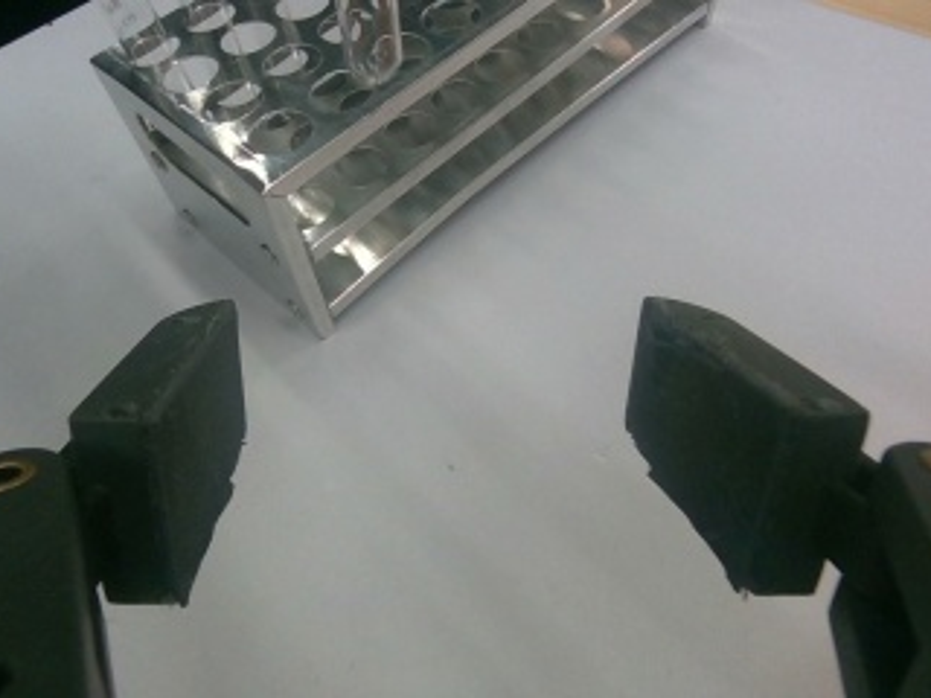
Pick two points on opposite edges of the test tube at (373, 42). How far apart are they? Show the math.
True size ≈ 1.8 cm
Edge pixels: (342, 46), (400, 40)
Size in the image = sqrt((400 - 342)^2 + (46 - 40)^2) = 58 px
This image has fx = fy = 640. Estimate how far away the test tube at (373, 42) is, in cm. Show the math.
Depth = focal length * true size / size in the image = 640 * 1.8 / 58 = 19.9 cm
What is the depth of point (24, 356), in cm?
24.2
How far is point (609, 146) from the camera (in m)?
0.262
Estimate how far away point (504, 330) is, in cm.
22.1
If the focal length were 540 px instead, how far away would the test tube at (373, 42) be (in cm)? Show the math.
Depth = focal length * true size / size in the image = 540 * 1.8 / 58 = 16.8 cm
